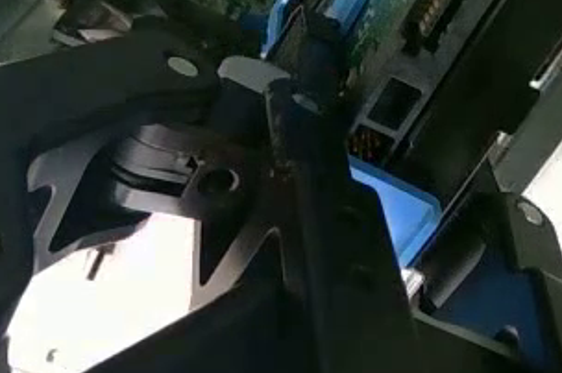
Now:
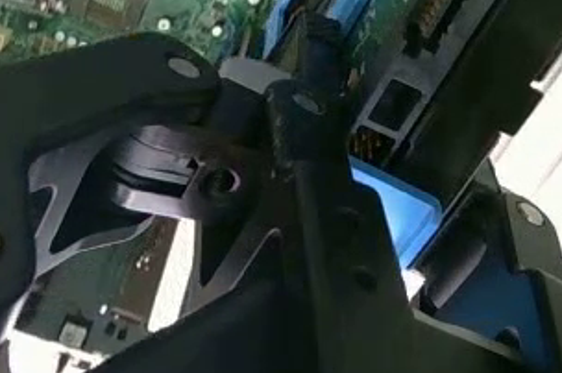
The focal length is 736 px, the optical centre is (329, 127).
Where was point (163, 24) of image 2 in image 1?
out of view
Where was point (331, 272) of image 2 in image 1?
on the gripper
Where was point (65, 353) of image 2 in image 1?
hidden
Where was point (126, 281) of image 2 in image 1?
hidden
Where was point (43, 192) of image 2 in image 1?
on the gripper
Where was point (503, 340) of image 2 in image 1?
on the gripper
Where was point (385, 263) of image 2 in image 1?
on the gripper
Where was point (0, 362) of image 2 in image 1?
on the gripper
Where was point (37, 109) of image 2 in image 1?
on the gripper
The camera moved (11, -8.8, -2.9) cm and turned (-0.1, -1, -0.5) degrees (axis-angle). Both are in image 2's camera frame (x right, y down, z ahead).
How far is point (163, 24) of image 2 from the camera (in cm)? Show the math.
In image 1: out of view, so can't triangulate
Estimated depth ~ 43.9 cm
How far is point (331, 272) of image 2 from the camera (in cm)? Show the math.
In image 1: it moves with the camera, so can't triangulate
Estimated depth ~ 8.3 cm
